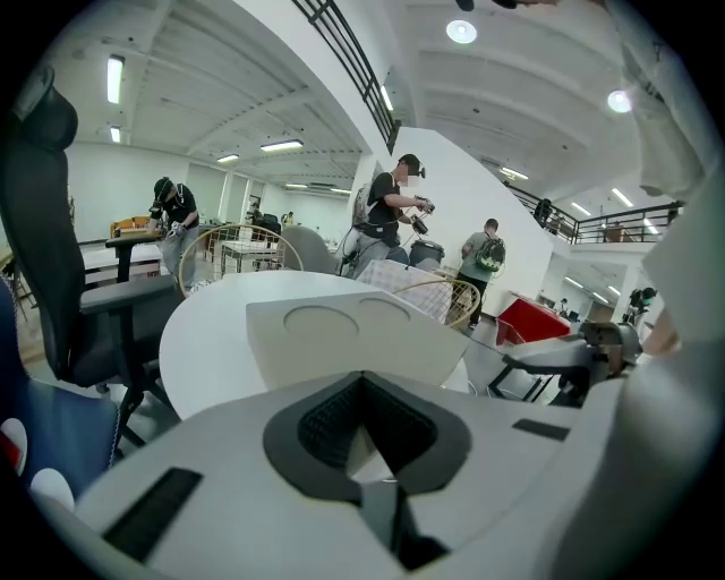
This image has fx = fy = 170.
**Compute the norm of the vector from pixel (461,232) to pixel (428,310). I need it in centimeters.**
275

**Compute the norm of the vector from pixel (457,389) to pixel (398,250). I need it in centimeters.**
250

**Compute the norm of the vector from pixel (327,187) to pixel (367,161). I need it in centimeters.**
295

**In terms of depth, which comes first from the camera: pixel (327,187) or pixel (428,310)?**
pixel (428,310)

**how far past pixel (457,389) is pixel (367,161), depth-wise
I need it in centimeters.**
250

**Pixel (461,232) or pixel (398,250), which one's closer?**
pixel (398,250)

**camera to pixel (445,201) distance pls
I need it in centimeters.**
306

